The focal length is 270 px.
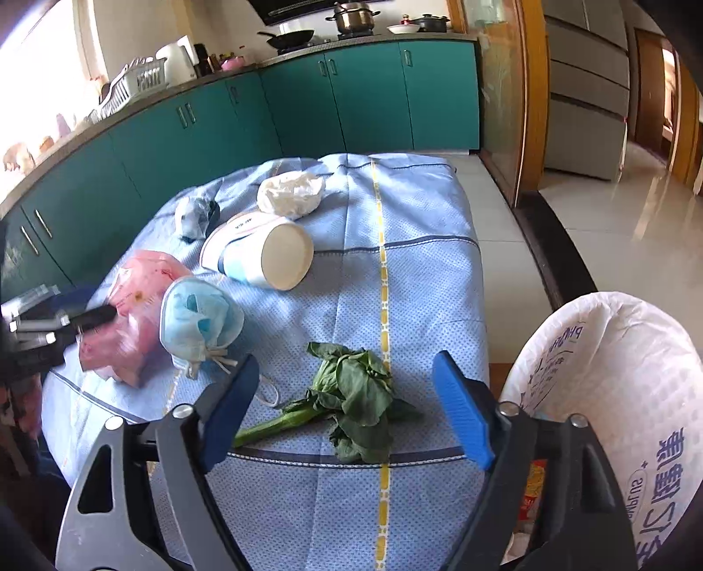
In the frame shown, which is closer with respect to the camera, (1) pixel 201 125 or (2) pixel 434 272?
(2) pixel 434 272

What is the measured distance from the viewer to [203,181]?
0.959m

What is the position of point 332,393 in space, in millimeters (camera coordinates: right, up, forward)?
(-8, -56, 131)

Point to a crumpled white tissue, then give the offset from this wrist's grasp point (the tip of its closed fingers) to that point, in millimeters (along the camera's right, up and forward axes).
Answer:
(290, 193), offset (-62, 132, 138)

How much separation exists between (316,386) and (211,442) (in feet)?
0.272

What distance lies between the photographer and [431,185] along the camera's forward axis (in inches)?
11.13

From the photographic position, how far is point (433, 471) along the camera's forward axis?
109 mm

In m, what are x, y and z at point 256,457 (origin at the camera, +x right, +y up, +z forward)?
(-0.053, -0.099, 0.127)

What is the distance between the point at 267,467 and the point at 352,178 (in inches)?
12.05

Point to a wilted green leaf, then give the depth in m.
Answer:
(356, 395), 0.117 m

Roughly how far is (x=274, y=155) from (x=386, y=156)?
1.418 m

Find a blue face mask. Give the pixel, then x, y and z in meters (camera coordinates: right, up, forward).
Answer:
(202, 321), at (-0.093, -0.023, 0.154)

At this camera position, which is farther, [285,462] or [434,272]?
[434,272]

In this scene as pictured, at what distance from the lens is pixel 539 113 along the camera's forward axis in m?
0.770

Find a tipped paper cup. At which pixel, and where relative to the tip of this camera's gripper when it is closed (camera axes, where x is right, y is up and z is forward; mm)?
(264, 255), offset (-62, 58, 60)

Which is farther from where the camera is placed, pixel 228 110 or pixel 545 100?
pixel 228 110

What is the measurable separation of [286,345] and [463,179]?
1377 mm

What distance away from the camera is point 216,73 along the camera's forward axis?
0.885m

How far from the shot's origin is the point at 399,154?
371 mm

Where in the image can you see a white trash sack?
[615, 374]

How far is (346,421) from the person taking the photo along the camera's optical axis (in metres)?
0.114

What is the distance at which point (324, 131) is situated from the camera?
58.41 inches

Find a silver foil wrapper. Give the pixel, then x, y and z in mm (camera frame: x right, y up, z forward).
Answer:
(193, 215), at (-183, 82, 275)
